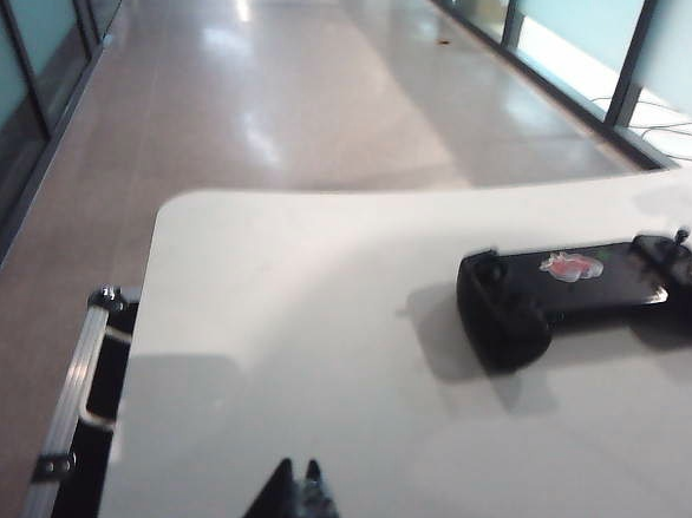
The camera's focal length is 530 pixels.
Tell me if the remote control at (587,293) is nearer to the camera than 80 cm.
Yes.

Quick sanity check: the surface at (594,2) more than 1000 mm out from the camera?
Yes.

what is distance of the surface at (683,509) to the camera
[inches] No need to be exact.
13 in or so.

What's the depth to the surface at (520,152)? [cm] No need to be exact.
It's about 207 cm away.

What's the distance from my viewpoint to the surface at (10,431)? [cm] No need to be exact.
Roughly 109 cm from the viewpoint.

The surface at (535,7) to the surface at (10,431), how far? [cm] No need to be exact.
About 263 cm apart.

